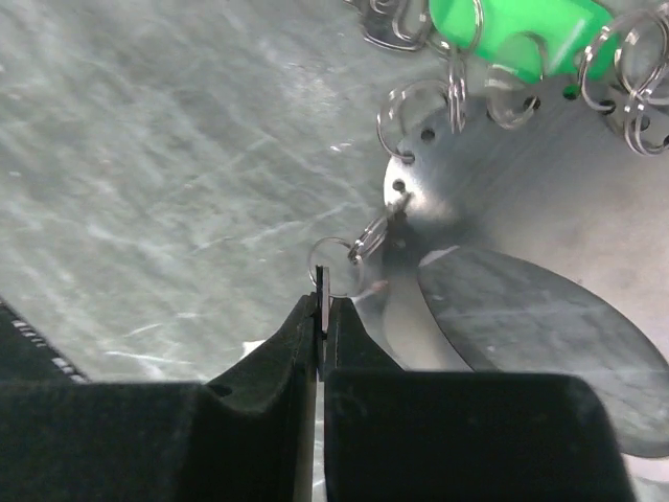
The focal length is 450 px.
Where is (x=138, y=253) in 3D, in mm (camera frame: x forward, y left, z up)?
(196, 84, -1)

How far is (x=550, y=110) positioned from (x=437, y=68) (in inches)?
1.30

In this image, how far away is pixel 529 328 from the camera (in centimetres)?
15.8

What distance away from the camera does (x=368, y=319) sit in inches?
6.97

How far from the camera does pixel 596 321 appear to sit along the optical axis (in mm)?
149

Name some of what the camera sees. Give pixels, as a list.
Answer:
- keyring (563,241)

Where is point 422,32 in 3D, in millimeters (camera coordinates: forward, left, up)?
(122, -24, 59)

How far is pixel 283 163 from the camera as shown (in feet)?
0.507

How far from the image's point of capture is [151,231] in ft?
0.616

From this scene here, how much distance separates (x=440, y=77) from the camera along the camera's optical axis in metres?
0.127

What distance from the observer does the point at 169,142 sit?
16.4cm

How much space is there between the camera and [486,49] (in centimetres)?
11.8

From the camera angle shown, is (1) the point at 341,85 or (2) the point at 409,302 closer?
(1) the point at 341,85

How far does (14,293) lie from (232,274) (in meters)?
0.135

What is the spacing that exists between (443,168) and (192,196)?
0.094m

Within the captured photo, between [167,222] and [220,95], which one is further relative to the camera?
[167,222]

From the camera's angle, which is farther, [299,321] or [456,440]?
[299,321]

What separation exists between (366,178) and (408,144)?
18 mm
